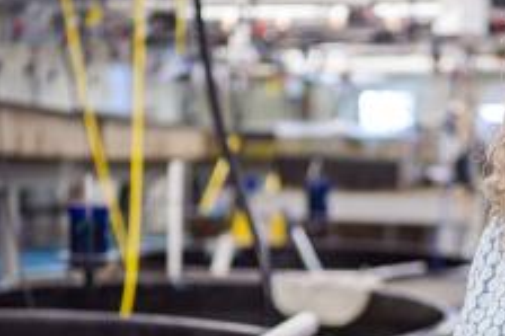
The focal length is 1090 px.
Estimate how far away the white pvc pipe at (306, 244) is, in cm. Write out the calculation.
Opposite edges: (293, 224), (315, 271)
Actual span ≈ 30.7 cm
Span in pixels = √((315 - 293)² + (271 - 224)²) = 52 px
Depth = focal length × actual span / span in pixels = 1090 × 30.7 / 52 = 643.5 cm
